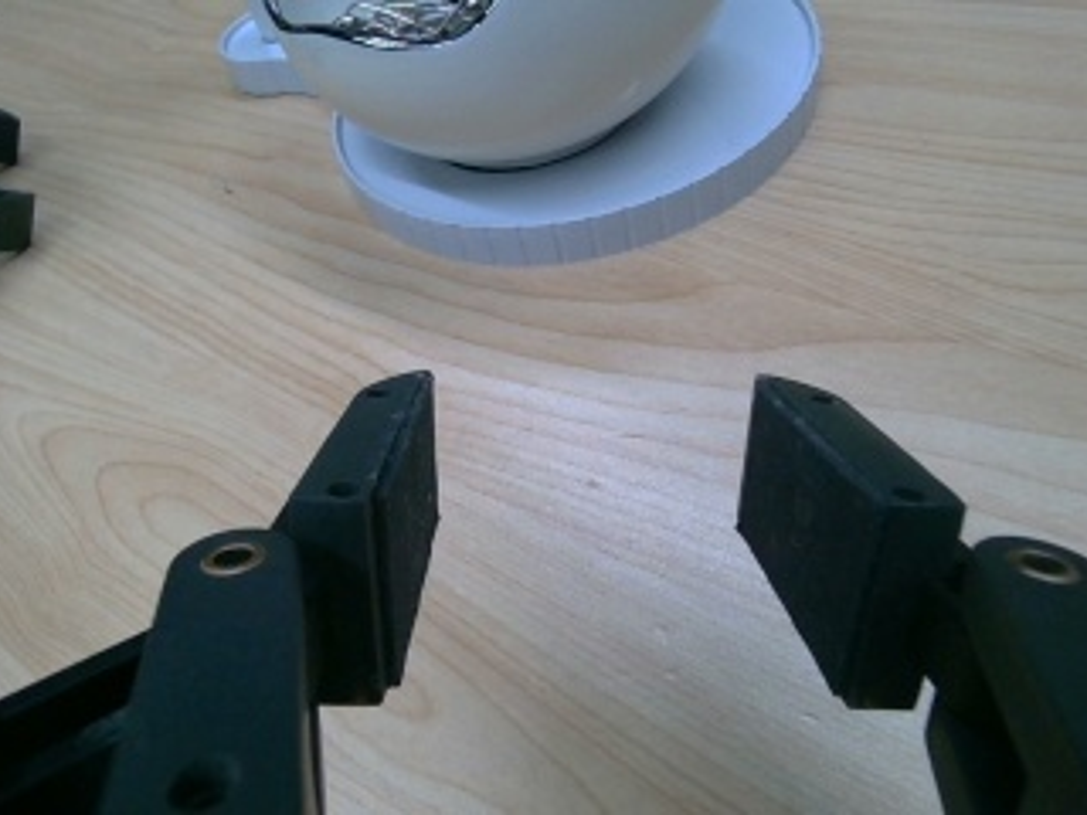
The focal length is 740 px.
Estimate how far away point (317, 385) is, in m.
0.21
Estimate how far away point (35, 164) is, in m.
0.32
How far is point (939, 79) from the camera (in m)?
0.23
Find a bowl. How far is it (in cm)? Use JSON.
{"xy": [501, 96], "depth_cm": 17.8}
